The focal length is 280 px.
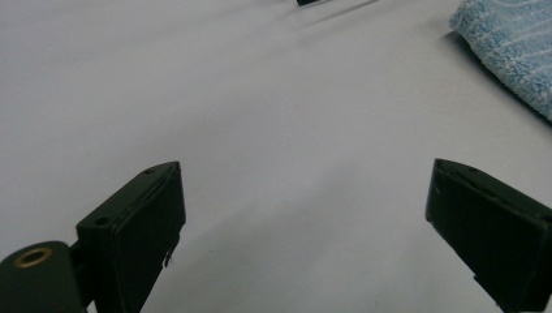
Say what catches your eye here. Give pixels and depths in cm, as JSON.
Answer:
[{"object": "towel", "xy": [514, 44], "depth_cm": 20.0}]

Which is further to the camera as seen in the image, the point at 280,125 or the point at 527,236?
the point at 280,125

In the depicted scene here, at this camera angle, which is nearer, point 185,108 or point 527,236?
point 527,236

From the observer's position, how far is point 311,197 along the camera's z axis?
14.1cm

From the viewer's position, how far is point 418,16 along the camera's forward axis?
0.242m

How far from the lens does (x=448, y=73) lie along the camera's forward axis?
0.202 m

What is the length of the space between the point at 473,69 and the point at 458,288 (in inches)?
6.37

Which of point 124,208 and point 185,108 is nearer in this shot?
point 124,208

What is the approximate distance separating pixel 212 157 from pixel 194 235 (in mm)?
42

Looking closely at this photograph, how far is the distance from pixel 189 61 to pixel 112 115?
0.061 metres

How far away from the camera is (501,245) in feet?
0.217

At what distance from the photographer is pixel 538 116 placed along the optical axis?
7.22 inches

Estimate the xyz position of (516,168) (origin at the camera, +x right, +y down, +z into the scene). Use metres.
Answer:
(0.136, 0.007, 0.159)

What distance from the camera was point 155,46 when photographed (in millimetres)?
197

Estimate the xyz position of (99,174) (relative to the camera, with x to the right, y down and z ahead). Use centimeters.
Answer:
(-8.9, 0.9, 14.1)

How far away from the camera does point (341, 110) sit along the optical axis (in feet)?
0.575

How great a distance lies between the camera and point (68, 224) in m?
0.126

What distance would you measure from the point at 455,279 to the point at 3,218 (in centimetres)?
20.3
